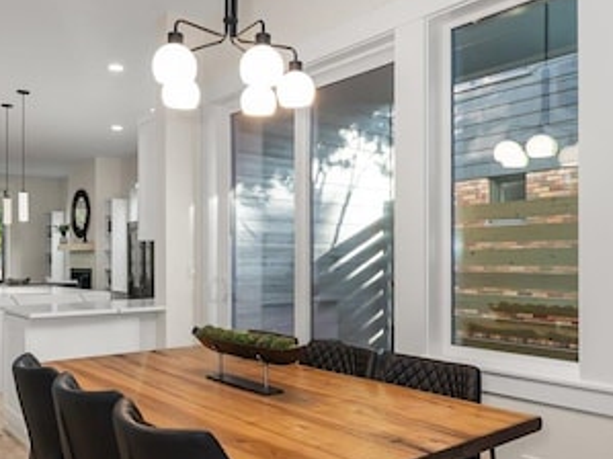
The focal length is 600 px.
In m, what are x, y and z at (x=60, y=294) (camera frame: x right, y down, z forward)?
(-2.43, 0.64, 5.80)

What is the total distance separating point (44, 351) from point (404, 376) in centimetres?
270

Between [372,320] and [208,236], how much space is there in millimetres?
1511

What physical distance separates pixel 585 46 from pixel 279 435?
5.81 ft

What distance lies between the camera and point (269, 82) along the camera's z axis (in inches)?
78.1

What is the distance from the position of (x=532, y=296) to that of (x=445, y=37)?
48.4 inches

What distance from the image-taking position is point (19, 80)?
573cm

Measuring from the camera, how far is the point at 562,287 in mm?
2411

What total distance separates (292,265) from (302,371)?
4.46 feet

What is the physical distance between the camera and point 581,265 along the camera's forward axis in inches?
88.3

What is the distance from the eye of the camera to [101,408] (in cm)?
155

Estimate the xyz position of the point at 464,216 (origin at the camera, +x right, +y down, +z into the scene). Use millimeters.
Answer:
(715, -56, 2758)

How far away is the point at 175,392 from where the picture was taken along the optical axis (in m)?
2.05

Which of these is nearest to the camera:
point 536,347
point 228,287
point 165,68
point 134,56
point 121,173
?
point 165,68

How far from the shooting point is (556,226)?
8.00 ft

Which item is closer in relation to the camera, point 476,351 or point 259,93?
point 259,93

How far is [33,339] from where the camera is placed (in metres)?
3.84

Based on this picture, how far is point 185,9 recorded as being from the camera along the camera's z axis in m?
4.18

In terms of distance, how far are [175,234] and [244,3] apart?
64.9 inches

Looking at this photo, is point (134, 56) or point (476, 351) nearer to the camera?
point (476, 351)

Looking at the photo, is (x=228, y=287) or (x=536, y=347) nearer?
(x=536, y=347)

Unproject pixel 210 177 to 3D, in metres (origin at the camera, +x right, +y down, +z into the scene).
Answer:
(-0.69, -0.37, 4.26)

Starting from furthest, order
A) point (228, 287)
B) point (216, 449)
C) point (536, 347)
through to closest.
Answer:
1. point (228, 287)
2. point (536, 347)
3. point (216, 449)
